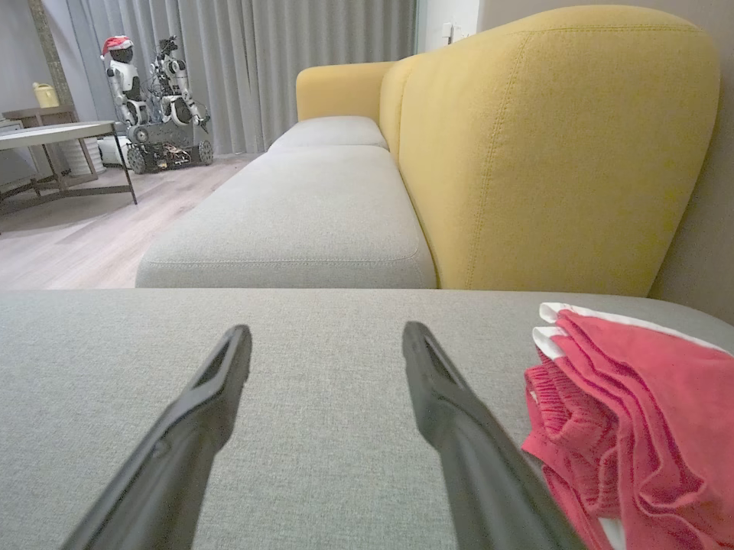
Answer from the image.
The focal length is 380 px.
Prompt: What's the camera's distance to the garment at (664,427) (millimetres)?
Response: 178 millimetres

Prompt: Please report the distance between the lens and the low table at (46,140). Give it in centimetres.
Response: 174.4 centimetres

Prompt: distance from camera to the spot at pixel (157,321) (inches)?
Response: 15.4 inches

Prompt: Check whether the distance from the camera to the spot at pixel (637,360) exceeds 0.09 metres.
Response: yes

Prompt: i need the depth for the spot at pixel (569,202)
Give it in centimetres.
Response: 54.8 centimetres

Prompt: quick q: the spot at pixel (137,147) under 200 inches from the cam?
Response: yes

